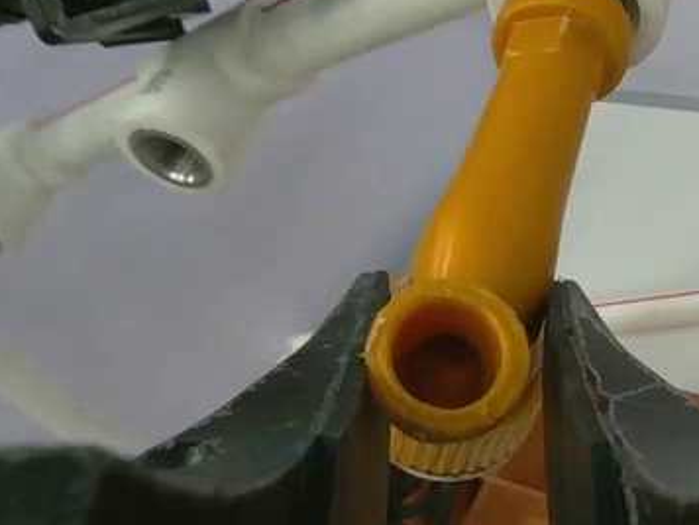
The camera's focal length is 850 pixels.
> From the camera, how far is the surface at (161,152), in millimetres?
284mm
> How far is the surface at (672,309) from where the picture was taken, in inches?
23.4in
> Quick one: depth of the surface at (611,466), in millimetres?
69mm
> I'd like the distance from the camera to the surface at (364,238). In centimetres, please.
89.7cm
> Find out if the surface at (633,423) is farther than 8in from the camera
no
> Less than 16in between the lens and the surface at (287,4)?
yes
